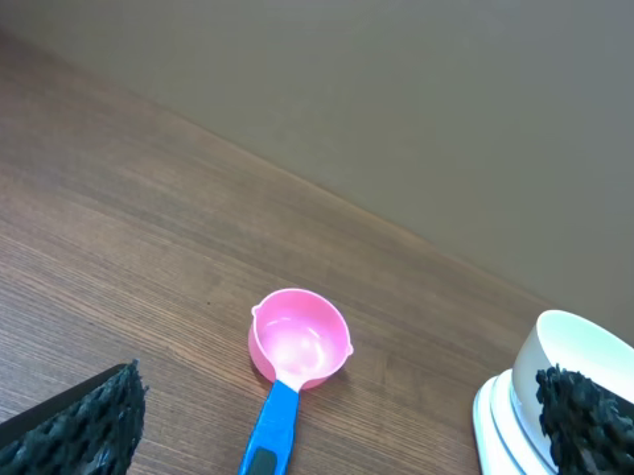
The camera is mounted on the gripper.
Viewed in portrait after a clockwise quarter-turn, does the white bowl at (x=569, y=343) lie toward the bottom or top? Format: JSON
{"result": "bottom"}

Which side of the white bowl at (x=569, y=343) would you tap to send it away from the middle of the picture, left or right? Format: JSON
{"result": "left"}

